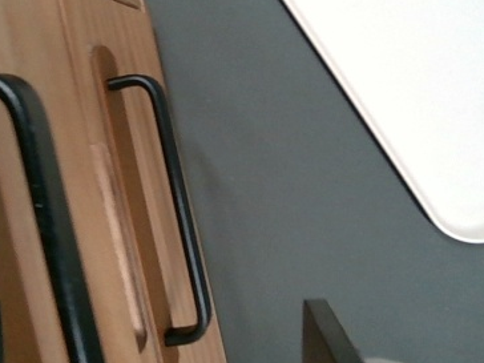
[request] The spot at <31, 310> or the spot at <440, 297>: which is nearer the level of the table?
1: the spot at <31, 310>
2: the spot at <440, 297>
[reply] 2
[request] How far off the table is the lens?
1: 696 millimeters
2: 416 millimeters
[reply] 2
